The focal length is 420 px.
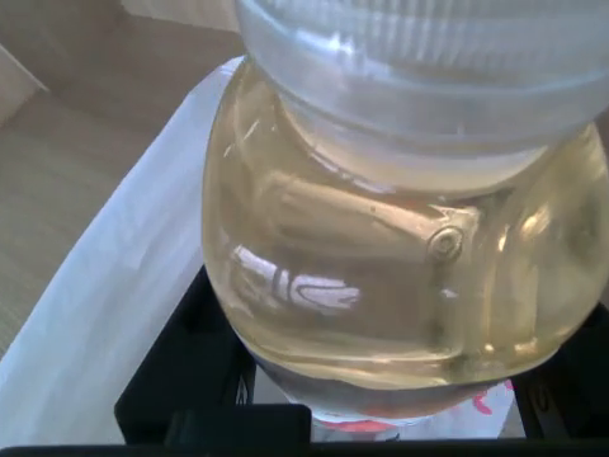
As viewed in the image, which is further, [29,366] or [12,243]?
[12,243]

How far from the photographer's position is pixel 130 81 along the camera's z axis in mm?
497

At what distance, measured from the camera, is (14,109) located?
499 mm

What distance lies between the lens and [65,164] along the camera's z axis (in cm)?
44.6

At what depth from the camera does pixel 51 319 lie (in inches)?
7.28

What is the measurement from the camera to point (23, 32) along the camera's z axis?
46.7 cm

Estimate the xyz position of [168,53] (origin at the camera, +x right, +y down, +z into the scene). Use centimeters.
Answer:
(-16.2, -20.9, 50.6)

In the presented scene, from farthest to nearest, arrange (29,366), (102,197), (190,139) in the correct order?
1. (102,197)
2. (190,139)
3. (29,366)

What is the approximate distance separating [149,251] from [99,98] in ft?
1.201

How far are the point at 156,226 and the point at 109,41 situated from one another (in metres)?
0.437

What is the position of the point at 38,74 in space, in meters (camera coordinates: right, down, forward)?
(-0.303, -0.177, 0.494)

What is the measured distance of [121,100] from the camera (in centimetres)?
48.1

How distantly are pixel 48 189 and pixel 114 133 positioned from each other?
0.085 meters

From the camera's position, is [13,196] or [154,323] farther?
[13,196]

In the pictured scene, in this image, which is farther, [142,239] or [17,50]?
[17,50]

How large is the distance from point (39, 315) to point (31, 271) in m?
0.228

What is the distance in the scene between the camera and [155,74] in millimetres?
490

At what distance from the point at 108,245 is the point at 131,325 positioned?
4.2 centimetres

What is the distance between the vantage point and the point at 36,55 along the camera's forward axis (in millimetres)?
484

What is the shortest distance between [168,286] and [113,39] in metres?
0.447

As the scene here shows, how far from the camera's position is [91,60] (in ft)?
1.728

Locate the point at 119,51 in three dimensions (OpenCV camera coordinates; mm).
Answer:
(-233, -225, 541)

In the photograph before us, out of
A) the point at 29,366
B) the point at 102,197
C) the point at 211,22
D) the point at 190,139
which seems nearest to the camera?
the point at 29,366
